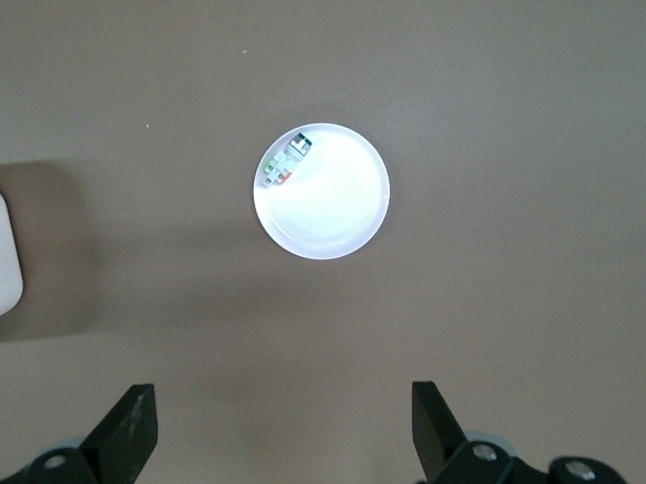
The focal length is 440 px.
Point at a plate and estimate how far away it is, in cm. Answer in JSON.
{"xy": [328, 209], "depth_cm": 60.7}
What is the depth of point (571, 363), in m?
0.634
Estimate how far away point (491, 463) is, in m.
0.099
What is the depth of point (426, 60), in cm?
57.8
